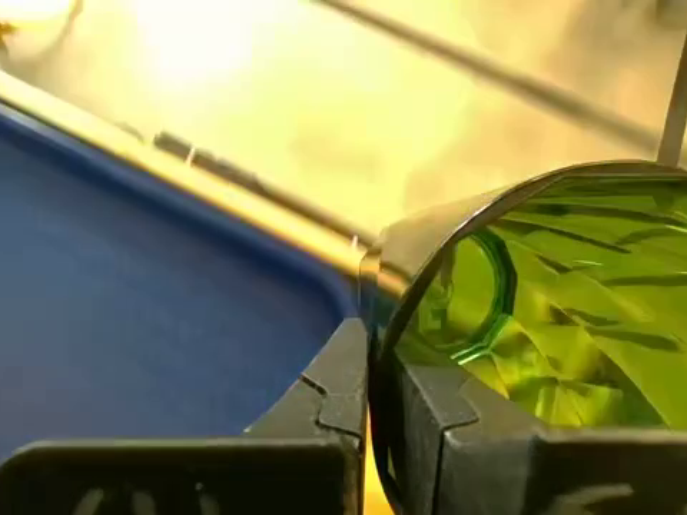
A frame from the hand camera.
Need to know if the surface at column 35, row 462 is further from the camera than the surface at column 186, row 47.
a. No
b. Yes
a.
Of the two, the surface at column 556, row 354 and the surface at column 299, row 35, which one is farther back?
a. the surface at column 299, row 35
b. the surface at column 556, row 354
a.
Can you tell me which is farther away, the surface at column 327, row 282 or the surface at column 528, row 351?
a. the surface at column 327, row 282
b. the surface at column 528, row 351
a.
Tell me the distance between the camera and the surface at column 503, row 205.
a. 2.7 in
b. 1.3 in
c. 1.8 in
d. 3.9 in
d.
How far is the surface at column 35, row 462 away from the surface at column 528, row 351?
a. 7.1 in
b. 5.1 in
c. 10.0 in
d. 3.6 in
b.
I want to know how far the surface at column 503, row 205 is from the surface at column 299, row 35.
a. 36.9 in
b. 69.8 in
b.
